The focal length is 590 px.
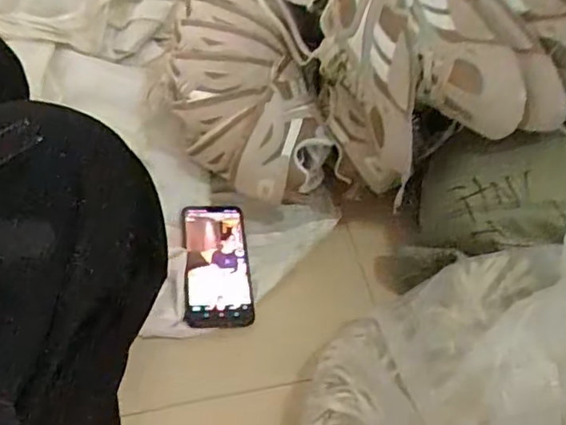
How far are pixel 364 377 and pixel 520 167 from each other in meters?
0.265

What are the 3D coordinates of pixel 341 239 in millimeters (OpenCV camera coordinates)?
(71, 33, 716)

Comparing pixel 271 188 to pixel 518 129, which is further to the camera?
pixel 271 188

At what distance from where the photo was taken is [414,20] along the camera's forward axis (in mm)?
600

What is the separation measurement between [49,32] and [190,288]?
0.483 m

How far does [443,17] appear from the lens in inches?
22.97

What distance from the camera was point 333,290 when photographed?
2.240 feet

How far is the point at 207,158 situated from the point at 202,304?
7.37 inches

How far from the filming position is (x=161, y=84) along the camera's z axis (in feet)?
2.652

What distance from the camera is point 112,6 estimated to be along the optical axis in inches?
36.01

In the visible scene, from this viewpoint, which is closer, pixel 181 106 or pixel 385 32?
pixel 385 32

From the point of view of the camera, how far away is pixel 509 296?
525mm

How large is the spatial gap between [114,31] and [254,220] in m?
0.441

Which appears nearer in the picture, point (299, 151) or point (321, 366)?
point (321, 366)

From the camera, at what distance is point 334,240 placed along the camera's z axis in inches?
28.31

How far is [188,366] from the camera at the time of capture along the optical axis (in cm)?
63.0

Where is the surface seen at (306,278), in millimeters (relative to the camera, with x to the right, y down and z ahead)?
(28, 78, 695)

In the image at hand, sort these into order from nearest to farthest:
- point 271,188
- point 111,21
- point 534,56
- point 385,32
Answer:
point 534,56
point 385,32
point 271,188
point 111,21

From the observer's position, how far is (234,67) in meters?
0.709

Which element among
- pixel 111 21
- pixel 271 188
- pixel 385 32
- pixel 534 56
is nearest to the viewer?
pixel 534 56

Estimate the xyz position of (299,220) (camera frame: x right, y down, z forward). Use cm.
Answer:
(2.1, 1.0, 72.8)

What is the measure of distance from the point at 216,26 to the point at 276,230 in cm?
26.1

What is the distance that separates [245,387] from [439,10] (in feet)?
1.428
